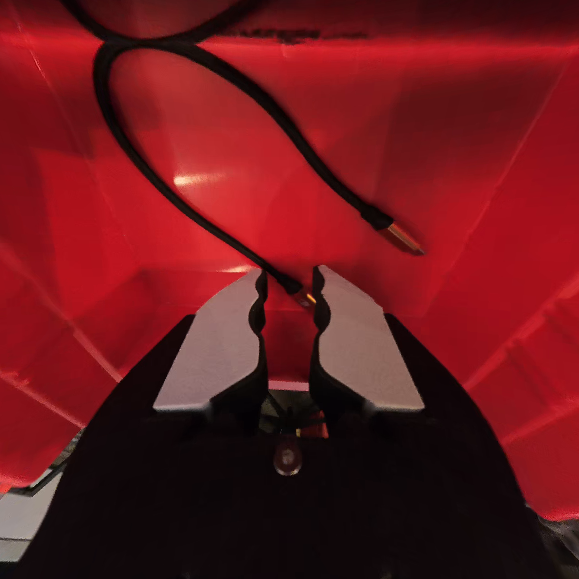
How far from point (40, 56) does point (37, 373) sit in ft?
0.38

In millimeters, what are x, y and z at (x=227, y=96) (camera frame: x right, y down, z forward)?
(-24, -73, 92)

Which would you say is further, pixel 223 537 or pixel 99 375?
pixel 99 375

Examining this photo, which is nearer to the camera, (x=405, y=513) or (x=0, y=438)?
(x=405, y=513)

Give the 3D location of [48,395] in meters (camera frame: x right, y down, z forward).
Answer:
(-0.100, 0.044, 0.101)

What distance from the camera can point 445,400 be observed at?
63 millimetres

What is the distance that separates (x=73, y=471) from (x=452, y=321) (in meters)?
0.16

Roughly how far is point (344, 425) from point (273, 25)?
0.397ft

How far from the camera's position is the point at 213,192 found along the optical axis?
11.6 centimetres

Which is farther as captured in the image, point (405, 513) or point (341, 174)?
point (341, 174)

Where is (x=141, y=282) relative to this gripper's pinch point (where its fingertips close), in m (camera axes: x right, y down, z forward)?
(-0.092, 0.006, 0.008)

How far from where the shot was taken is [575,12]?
74mm

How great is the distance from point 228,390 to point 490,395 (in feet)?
0.37

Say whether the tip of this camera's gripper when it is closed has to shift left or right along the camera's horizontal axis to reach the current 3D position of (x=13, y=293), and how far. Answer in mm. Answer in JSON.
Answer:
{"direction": "left", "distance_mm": 100}

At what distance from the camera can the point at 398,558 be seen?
0.04 meters

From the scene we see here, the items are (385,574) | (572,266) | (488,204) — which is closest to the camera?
(385,574)

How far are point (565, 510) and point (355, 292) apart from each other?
0.10 meters

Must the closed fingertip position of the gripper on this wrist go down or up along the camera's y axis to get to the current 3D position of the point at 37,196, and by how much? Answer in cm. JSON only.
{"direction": "up", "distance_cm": 2.5}

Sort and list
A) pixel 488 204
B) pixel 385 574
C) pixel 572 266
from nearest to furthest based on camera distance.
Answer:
pixel 385 574 → pixel 572 266 → pixel 488 204

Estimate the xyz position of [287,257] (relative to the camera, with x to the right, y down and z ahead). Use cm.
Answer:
(-0.1, -1.9, 13.9)

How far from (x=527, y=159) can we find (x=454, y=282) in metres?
0.06

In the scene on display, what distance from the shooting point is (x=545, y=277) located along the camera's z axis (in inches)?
3.41

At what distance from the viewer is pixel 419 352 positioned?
7.7 centimetres

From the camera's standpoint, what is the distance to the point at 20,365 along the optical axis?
90 millimetres

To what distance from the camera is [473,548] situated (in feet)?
0.13

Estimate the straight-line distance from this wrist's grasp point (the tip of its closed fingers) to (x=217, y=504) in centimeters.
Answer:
11.2

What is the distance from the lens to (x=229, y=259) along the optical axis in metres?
0.14
